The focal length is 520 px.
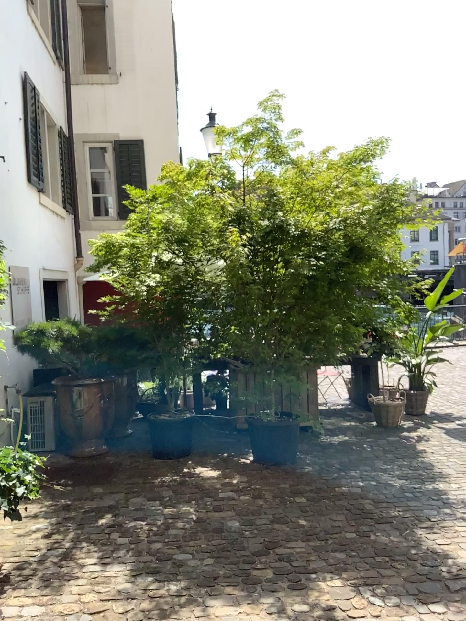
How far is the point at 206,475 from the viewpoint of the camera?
4414 mm

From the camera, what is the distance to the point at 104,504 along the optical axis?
382 cm

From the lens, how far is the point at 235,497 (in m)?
3.87

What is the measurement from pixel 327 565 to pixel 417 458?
2.25 m

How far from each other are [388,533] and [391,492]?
2.42 feet

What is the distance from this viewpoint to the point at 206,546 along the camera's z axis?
3.08m

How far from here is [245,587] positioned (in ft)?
8.59

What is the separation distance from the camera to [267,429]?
4781 millimetres

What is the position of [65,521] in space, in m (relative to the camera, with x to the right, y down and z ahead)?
(-1.14, 1.45, 3.52)

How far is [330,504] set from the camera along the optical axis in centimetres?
370

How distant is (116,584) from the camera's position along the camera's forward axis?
8.80ft

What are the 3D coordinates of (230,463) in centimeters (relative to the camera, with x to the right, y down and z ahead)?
(-3, 143, 478)

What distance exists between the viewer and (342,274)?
4.68 m

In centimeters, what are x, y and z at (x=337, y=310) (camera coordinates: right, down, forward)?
(94, 2, 469)

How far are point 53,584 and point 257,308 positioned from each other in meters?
2.65
